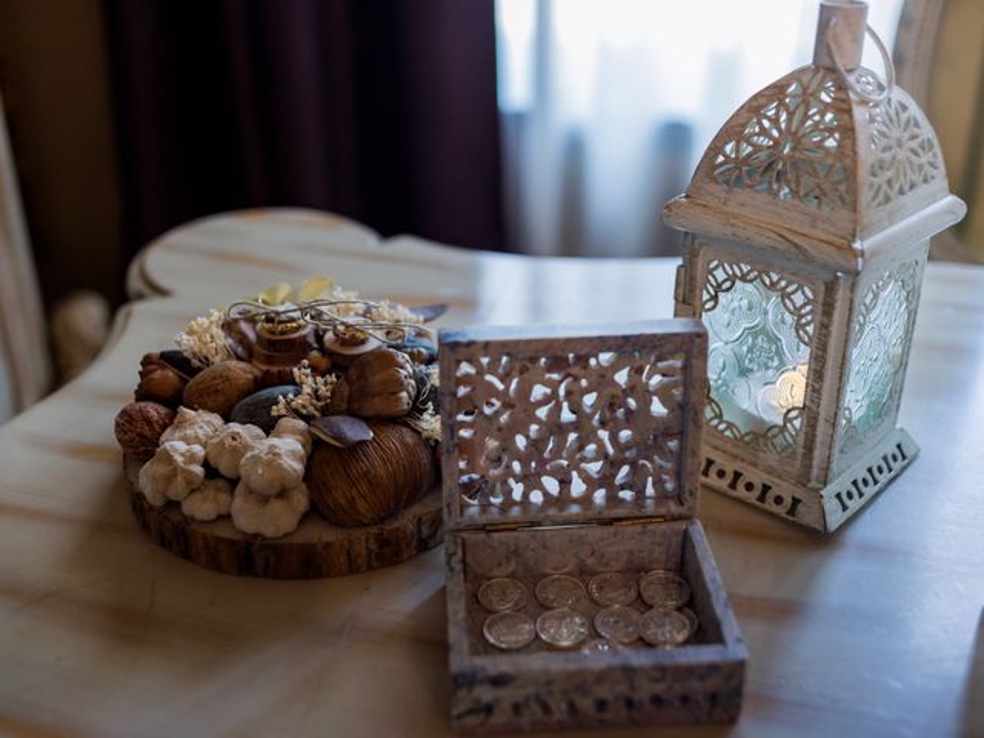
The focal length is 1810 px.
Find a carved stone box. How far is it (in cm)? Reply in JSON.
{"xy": [578, 517], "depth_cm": 80.0}
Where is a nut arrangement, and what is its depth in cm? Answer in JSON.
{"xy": [288, 412], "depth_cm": 84.0}
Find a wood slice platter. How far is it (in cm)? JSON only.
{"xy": [295, 546], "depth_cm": 81.3}
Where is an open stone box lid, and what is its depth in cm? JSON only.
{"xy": [572, 423], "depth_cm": 79.1}
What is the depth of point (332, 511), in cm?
81.5
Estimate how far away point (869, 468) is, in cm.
88.0
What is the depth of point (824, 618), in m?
0.798
